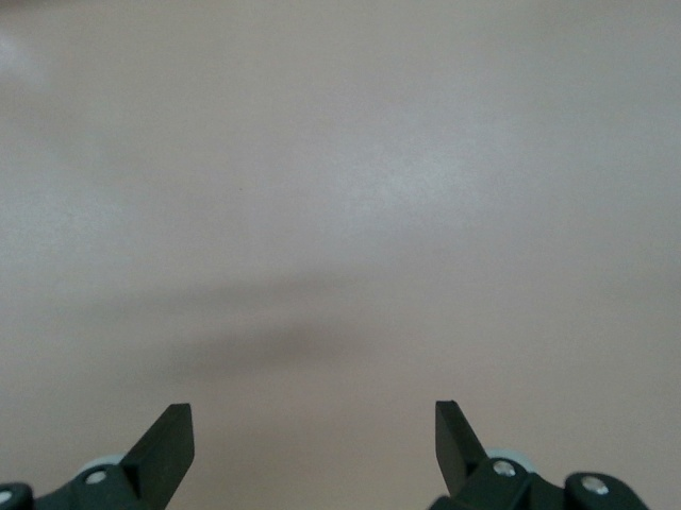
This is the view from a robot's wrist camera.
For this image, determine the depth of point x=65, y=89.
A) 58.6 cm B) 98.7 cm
A

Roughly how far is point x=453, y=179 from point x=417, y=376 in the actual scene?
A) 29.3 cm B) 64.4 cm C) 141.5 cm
A

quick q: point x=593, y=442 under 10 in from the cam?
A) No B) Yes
A

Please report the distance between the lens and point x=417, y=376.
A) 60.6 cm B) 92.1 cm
A

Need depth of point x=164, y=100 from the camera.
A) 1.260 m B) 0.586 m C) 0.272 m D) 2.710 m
B

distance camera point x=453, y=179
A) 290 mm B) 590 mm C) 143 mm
B

